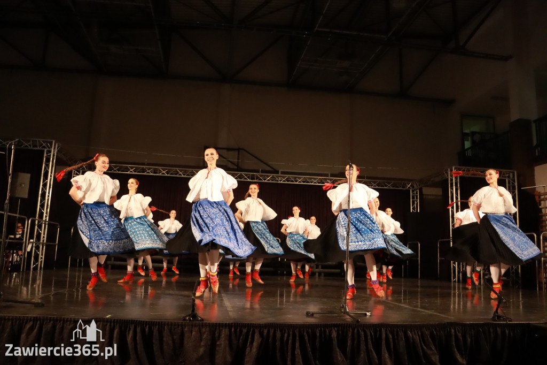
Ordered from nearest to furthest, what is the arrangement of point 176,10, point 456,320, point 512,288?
point 456,320, point 512,288, point 176,10

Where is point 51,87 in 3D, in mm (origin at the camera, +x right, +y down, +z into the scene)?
(-6233, -2663, 11930)

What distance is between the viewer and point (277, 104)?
12.9 meters

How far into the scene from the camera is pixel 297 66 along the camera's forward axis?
11.6 metres

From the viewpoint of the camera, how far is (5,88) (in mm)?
11703

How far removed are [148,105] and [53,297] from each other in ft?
30.0

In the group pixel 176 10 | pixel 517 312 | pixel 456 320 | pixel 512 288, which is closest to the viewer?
pixel 456 320

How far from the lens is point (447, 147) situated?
42.9 feet

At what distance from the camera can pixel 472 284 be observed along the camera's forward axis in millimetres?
7973

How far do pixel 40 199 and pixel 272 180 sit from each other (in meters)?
5.83

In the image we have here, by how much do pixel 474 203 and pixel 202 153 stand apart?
8530 millimetres

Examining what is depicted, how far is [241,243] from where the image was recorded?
4.46m

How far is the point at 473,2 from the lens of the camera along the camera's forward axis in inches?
450

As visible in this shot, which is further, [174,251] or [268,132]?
[268,132]

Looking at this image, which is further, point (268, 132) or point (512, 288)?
point (268, 132)

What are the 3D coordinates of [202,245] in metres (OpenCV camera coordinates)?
(-0.69, 0.62, 4.15)

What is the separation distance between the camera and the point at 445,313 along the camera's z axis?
147 inches

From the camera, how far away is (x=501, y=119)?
12867 mm

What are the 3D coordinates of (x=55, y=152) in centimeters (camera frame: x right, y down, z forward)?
(-455, -63, 888)

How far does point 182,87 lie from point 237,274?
6194 millimetres

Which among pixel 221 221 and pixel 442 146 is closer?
pixel 221 221

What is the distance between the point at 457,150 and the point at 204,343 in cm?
1186

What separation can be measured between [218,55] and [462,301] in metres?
10.1
